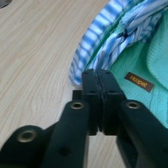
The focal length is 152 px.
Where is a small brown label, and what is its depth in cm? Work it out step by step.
Location: (139, 82)
Edge pixels: (127, 74), (151, 88)
Span in pixels = sqrt((151 - 127)**2 + (88 - 74)**2) = 28 px
Actual span ~ 3.0 cm
Distance from the camera = focal length * actual span / span in pixels = 152 * 3.0 / 28 = 16.3 cm
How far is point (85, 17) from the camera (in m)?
0.253
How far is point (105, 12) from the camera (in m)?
0.109
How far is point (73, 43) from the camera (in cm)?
22.7
